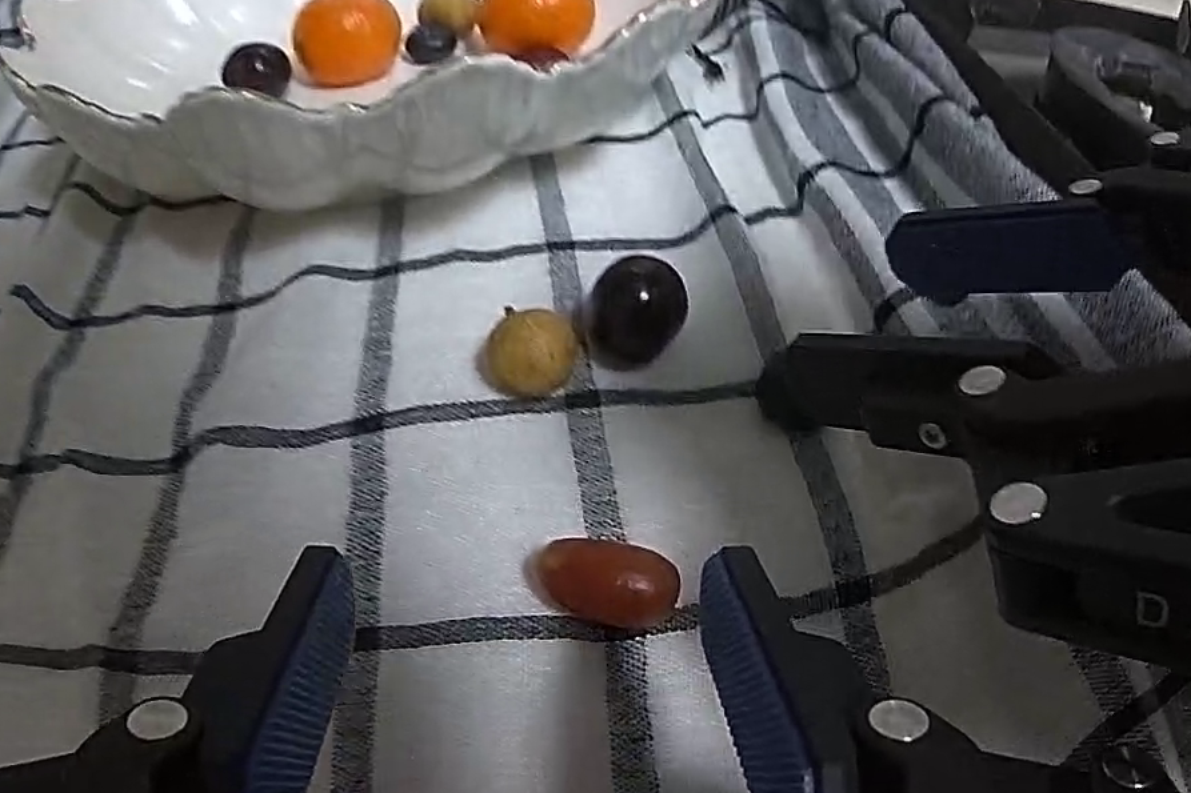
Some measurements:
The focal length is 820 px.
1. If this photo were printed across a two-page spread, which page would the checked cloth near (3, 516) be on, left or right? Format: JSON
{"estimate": "left"}
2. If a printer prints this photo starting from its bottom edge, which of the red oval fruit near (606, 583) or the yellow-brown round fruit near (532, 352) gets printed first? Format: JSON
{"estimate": "the red oval fruit"}
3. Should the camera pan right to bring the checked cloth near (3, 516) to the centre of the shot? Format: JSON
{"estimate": "no"}
